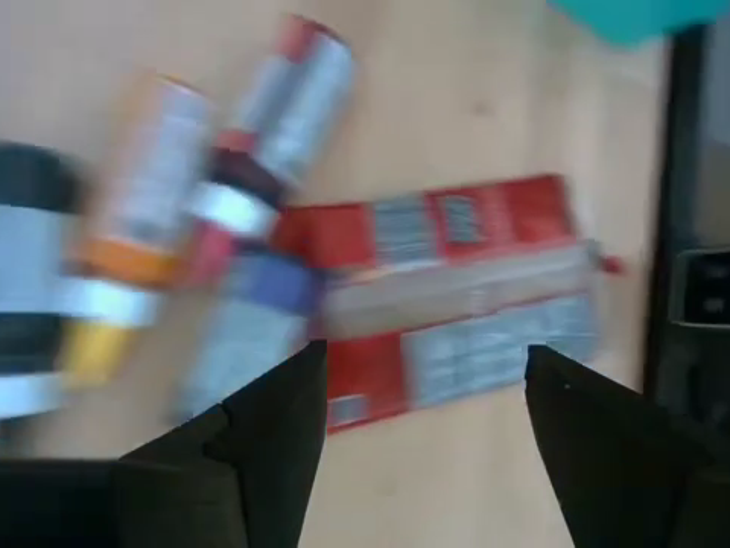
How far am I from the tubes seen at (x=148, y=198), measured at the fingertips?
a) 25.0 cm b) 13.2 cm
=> b
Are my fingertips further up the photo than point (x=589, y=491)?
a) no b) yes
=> b
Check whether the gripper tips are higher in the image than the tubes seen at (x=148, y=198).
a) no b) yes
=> a
